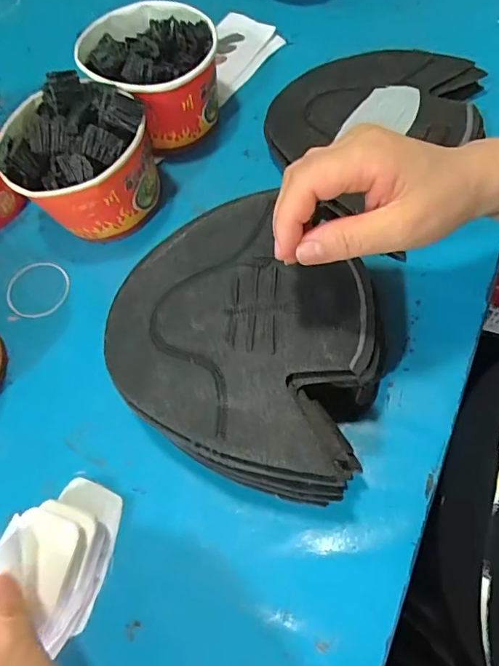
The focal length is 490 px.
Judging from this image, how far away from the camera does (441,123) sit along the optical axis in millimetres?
404

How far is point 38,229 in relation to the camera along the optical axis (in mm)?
456

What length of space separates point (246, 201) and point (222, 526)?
0.23 m

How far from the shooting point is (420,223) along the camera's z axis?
25.0 cm

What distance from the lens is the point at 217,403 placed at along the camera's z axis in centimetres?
30.6

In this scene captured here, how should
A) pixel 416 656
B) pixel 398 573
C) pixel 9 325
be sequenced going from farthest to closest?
pixel 9 325, pixel 416 656, pixel 398 573

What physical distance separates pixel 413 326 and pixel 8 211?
0.37 meters

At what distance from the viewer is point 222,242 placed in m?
0.36

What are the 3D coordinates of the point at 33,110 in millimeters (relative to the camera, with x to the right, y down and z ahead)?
(-178, -185, 413)

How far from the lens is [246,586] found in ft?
1.07

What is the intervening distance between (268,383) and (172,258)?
12.3cm

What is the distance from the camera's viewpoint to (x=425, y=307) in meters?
0.38

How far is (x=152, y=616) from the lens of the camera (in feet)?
1.07

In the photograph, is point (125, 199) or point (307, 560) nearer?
point (307, 560)

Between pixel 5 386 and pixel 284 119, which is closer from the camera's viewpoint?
pixel 5 386

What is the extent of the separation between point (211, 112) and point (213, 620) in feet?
1.35

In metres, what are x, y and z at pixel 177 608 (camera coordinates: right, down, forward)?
(-0.045, 0.174, 0.325)

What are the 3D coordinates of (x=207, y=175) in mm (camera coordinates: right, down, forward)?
(-39, -149, 461)

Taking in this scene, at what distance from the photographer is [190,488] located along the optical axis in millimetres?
350

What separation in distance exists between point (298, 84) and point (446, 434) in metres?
0.34

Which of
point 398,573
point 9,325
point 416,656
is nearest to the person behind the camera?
point 398,573

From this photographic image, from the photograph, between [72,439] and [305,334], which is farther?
[72,439]

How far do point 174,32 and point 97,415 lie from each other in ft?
1.08
